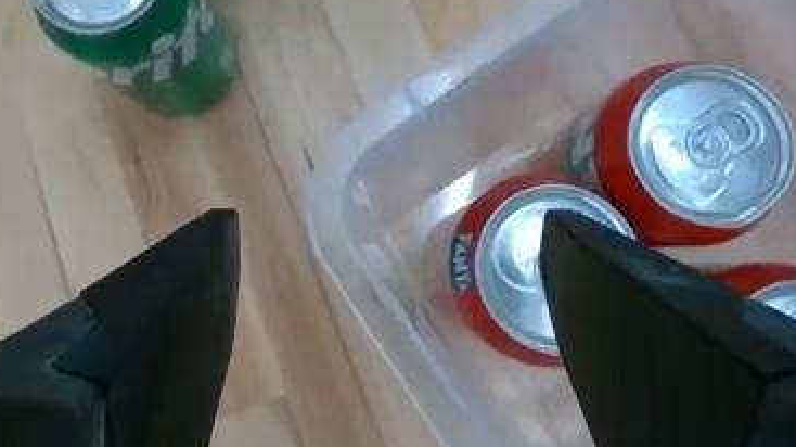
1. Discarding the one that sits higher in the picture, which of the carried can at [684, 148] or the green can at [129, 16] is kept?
the carried can
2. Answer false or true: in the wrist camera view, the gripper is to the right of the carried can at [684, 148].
false
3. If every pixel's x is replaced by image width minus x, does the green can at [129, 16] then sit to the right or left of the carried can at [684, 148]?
right
